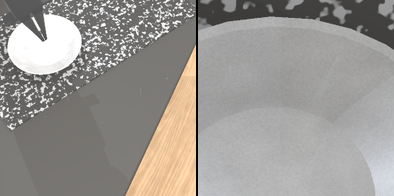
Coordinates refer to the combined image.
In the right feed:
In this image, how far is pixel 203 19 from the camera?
0.440 feet

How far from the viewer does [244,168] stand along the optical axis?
144mm

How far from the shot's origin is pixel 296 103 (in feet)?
0.464

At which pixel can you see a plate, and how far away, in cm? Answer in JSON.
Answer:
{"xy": [260, 141], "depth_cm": 14.3}

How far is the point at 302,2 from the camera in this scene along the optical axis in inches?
5.47

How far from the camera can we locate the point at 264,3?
0.448 feet

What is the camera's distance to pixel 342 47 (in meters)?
0.125

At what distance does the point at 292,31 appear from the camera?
119 millimetres
